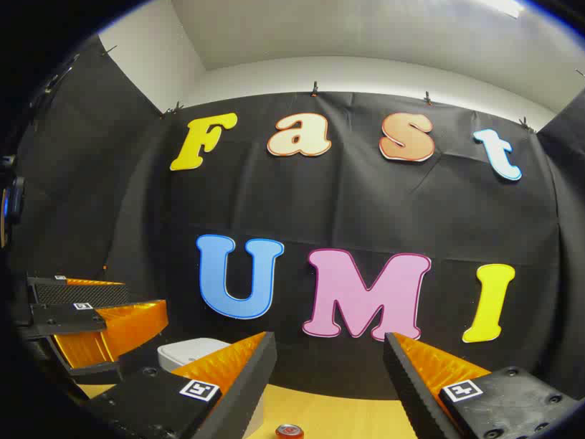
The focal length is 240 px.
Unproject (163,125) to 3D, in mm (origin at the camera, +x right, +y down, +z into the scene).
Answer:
(-613, -498, 868)

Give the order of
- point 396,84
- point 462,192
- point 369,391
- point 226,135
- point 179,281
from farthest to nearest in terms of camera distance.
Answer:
point 396,84 → point 226,135 → point 179,281 → point 462,192 → point 369,391

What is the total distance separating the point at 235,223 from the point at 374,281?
495mm

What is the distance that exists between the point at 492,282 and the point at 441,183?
0.41 meters

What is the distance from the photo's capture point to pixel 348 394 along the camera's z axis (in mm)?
521

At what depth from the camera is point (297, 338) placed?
60.7cm

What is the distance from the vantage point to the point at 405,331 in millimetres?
517

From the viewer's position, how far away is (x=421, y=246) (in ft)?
1.90

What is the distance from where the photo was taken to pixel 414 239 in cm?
59.3

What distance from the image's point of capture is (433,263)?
55.2cm

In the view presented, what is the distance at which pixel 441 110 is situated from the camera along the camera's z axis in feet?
2.60

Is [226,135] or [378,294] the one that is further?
[226,135]

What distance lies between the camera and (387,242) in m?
0.61

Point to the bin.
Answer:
[188, 352]

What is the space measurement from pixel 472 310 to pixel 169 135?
1382 millimetres

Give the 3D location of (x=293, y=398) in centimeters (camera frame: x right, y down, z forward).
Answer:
(-2.5, 68.9, 56.2)

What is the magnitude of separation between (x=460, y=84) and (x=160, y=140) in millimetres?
1751

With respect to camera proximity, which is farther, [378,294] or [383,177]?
[383,177]
